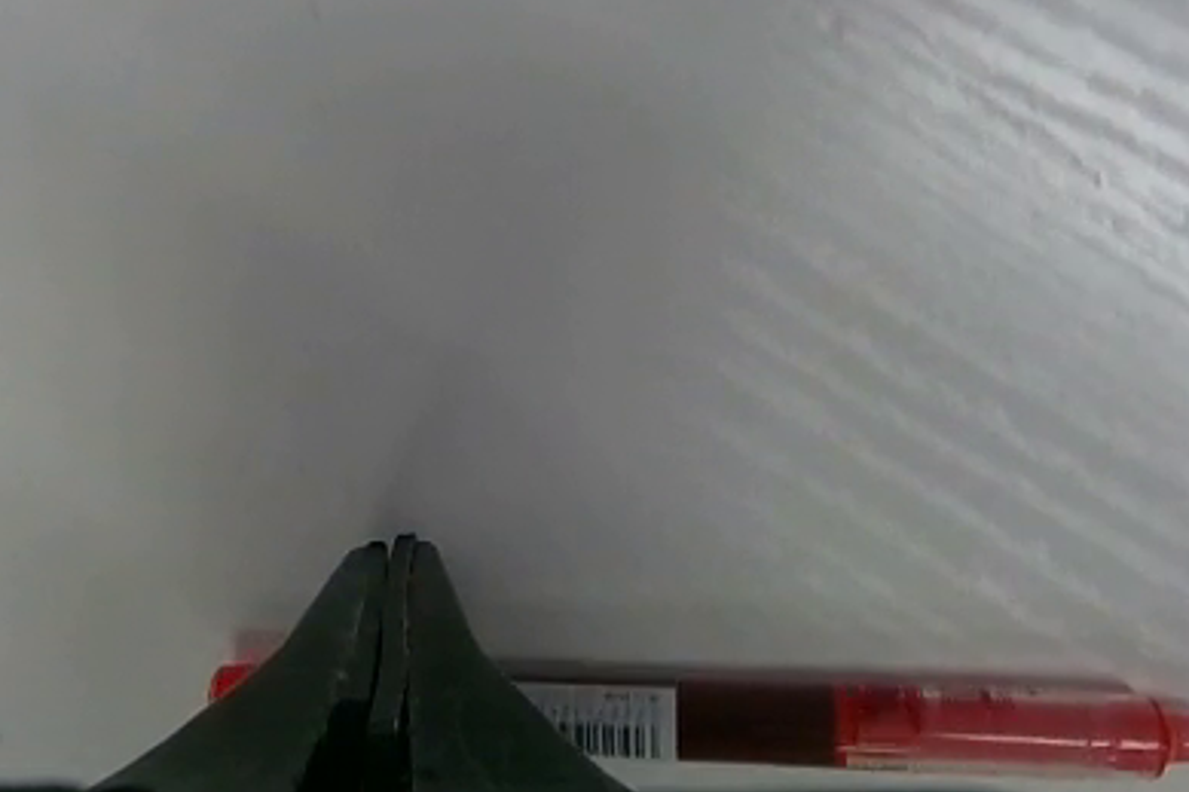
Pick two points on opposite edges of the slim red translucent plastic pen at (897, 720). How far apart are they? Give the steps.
True size ≈ 1.0 cm
Opposite edges: (896, 770), (899, 681)
Size in pixels = sqrt((899 - 896)^2 + (770 - 681)^2) = 89 px
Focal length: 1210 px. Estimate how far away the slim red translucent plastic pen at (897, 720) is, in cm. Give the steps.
Distance from the camera = focal length * true size / size in pixels = 1210 * 1.0 / 89 = 13.6 cm
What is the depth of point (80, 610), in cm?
16.6
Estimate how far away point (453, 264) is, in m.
0.14
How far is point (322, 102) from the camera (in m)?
0.14
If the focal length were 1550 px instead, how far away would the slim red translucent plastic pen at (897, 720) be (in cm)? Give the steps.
Distance from the camera = focal length * true size / size in pixels = 1550 * 1.0 / 89 = 17.4 cm
